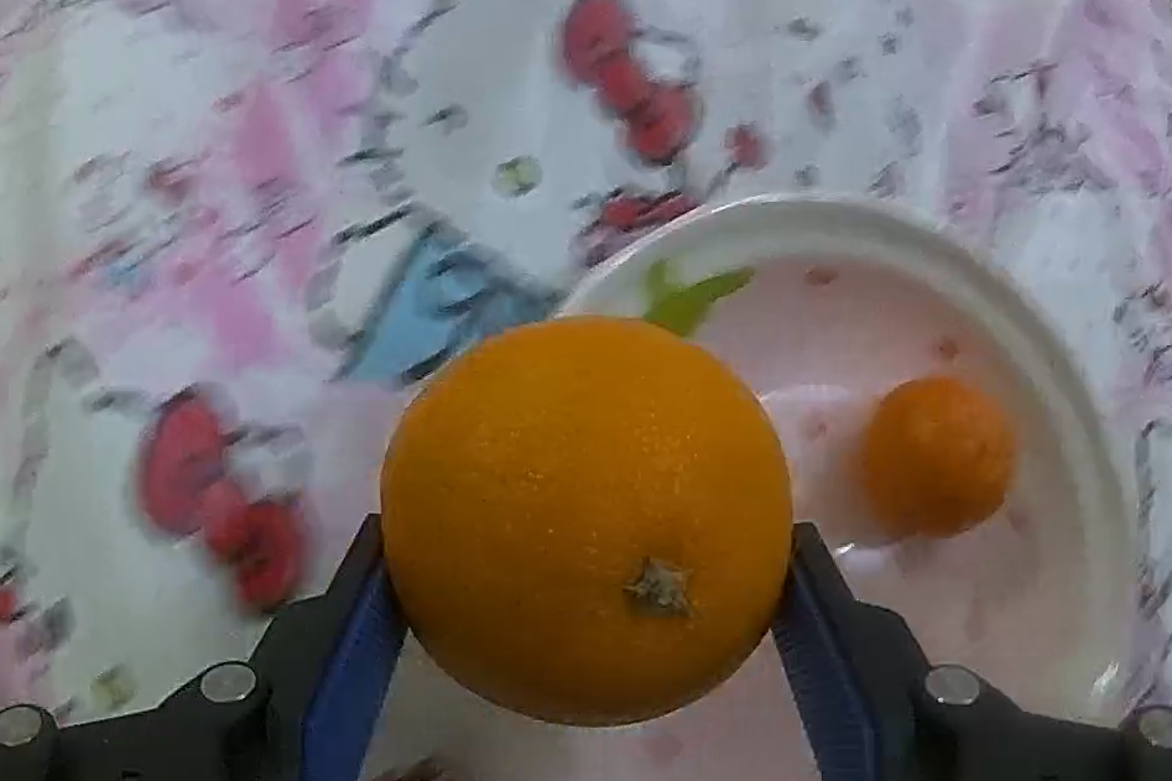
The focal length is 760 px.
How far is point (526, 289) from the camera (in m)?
0.18
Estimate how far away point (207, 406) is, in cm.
14.5
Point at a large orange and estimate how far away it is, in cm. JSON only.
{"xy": [586, 484], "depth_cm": 9.0}
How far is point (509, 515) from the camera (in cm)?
9.0
